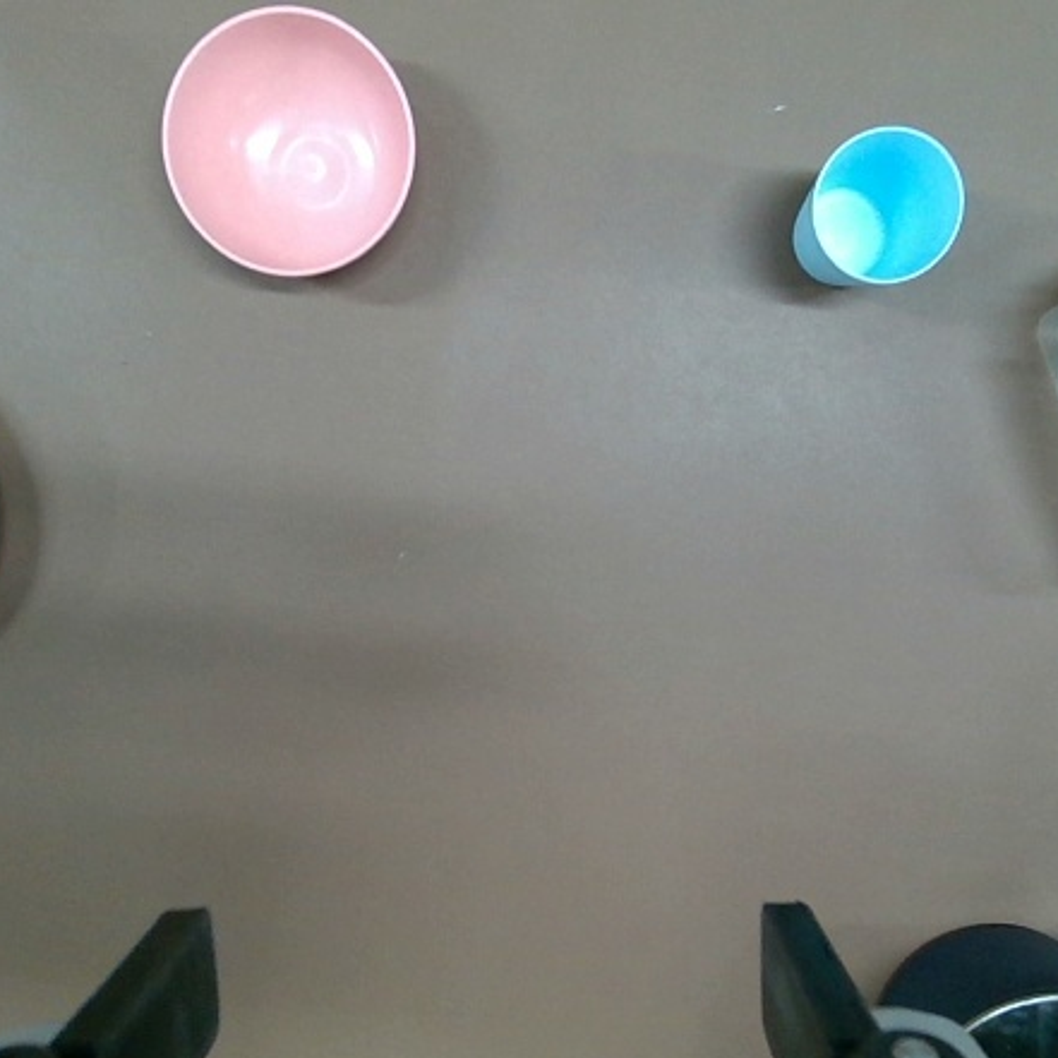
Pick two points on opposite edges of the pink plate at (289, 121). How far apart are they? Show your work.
Physical size ≈ 13.1 cm
Opposite edges: (164, 141), (413, 141)
Size in pixels = 413 − 164 = 249 px
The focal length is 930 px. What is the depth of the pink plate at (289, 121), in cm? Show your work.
Depth = focal length × physical size ÷ size in pixels = 930 × 13.1 ÷ 249 = 48.9 cm
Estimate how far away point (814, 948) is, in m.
0.13
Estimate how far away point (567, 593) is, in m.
0.58
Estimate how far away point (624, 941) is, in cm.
61.9
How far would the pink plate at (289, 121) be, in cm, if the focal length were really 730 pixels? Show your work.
Depth = focal length × physical size ÷ size in pixels = 730 × 13.1 ÷ 249 = 38.4 cm
